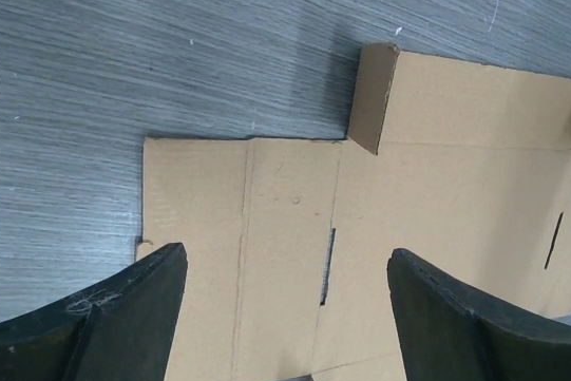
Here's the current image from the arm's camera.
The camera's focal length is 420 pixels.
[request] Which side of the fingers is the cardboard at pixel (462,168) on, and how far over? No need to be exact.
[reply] From here, 0.14 m right.
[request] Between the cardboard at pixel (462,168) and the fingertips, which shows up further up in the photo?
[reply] The cardboard at pixel (462,168) is further up in the photo.
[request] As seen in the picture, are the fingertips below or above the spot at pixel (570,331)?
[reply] In the picture, the fingertips are above the spot at pixel (570,331).
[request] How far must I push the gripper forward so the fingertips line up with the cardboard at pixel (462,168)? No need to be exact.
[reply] I'd say 0.14 m.
